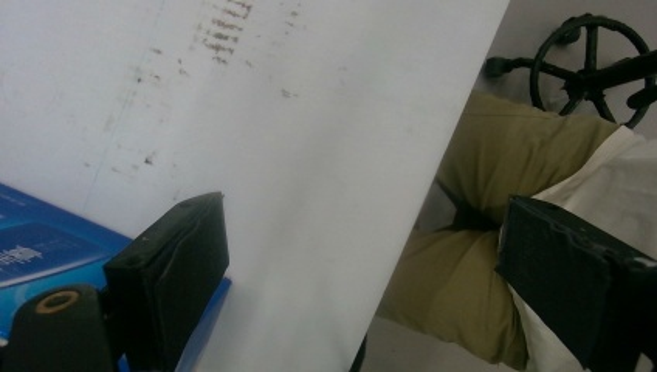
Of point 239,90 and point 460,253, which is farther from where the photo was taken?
point 460,253

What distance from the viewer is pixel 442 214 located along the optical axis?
0.935 m

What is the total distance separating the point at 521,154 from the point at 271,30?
34.9 centimetres

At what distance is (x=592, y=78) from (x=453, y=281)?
70.1 cm

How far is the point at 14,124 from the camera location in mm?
312

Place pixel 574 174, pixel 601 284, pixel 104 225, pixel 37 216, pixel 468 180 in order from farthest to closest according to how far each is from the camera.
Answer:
pixel 468 180 > pixel 574 174 > pixel 104 225 > pixel 37 216 > pixel 601 284

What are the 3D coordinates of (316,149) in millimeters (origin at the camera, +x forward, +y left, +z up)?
(322, 12, 35)

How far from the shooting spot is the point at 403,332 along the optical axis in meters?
1.008

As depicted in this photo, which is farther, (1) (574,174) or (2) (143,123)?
(1) (574,174)

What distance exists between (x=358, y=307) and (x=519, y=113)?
32.7 centimetres

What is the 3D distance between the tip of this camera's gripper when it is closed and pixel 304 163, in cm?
21.3

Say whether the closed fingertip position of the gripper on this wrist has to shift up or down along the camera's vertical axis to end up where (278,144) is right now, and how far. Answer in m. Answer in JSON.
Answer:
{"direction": "up", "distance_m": 0.047}

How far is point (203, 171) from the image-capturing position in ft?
1.046

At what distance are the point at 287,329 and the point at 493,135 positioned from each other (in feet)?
1.161

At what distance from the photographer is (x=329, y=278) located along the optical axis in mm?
327

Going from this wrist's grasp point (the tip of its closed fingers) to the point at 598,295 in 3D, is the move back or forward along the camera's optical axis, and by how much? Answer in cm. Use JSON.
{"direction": "back", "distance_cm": 5.0}

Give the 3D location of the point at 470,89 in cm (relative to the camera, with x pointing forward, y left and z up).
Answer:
(32.5, -13.7, 9.4)

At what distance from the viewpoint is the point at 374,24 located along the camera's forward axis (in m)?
0.318

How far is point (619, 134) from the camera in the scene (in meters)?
0.418

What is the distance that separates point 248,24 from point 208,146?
12.1 centimetres

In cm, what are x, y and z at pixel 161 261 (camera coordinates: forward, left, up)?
(6.6, 3.3, -1.5)

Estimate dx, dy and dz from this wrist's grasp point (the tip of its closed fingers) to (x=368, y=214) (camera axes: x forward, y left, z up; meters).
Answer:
(0.212, -0.028, -0.020)

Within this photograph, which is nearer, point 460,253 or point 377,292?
point 377,292

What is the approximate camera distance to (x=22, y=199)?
300 mm

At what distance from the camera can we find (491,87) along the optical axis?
0.950m

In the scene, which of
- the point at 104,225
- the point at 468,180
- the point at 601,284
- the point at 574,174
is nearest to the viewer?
the point at 601,284

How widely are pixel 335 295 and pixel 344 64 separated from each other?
0.223m
